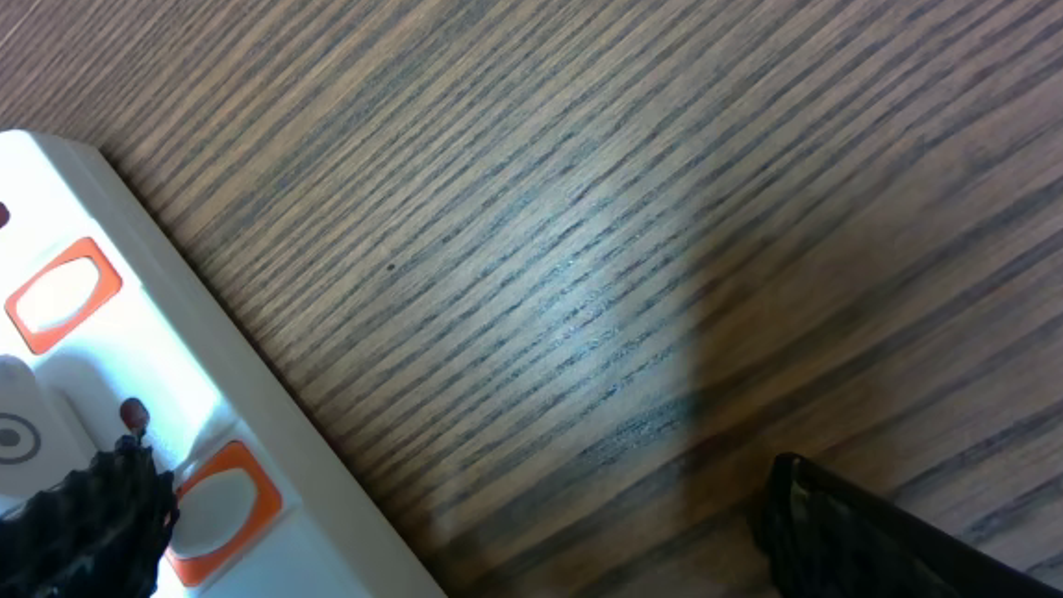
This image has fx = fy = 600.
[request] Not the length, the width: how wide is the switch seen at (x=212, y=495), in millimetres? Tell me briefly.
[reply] From the image, the width of the switch seen at (x=212, y=495) is estimated at 22 mm.
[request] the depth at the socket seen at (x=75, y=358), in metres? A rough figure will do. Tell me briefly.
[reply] The socket seen at (x=75, y=358) has a depth from the camera of 0.12 m.
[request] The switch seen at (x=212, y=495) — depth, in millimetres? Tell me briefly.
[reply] The z-distance from the camera to the switch seen at (x=212, y=495) is 106 mm.
